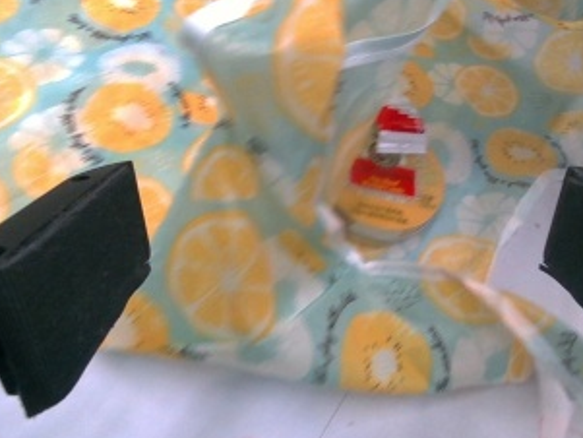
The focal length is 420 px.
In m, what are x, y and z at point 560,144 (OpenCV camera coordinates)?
(0.183, -0.051, 0.273)

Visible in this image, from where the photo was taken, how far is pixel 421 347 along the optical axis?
0.621 ft

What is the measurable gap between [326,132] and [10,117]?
7.21 inches

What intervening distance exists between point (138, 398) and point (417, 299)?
5.13 inches

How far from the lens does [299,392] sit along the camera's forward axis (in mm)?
191

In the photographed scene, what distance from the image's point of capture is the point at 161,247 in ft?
0.521

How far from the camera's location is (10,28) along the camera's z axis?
0.252m

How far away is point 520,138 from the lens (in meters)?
0.274

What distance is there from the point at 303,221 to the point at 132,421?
0.361ft

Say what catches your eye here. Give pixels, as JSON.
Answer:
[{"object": "film", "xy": [388, 181]}]

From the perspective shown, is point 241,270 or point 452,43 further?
point 452,43

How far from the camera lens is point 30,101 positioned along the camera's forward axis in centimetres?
23.4

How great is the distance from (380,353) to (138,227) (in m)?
0.134

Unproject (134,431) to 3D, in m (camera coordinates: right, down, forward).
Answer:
(-0.065, 0.088, 0.177)

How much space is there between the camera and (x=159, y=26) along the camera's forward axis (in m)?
0.274

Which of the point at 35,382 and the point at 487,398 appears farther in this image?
the point at 487,398

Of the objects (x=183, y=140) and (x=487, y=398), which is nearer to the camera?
(x=487, y=398)

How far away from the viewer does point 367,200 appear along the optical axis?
21.3 cm
